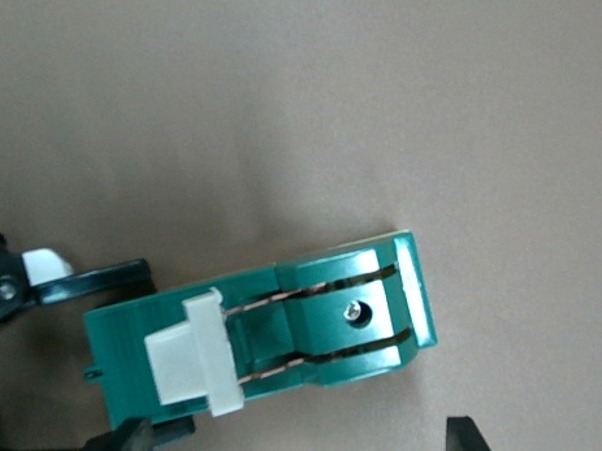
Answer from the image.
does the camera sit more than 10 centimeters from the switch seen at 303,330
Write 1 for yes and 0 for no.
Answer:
1
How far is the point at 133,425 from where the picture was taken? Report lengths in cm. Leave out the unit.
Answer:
15
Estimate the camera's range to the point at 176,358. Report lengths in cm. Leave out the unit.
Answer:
16
